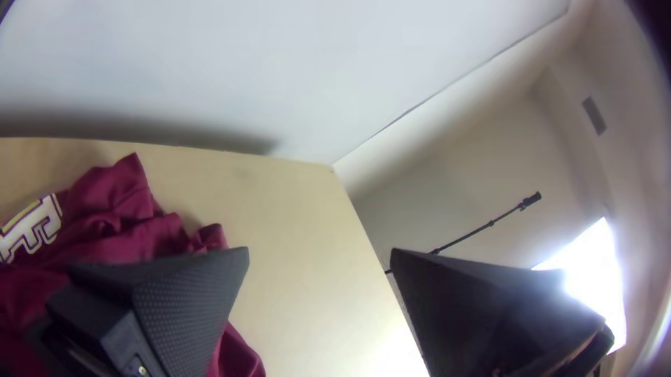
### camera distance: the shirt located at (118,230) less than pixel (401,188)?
Yes.

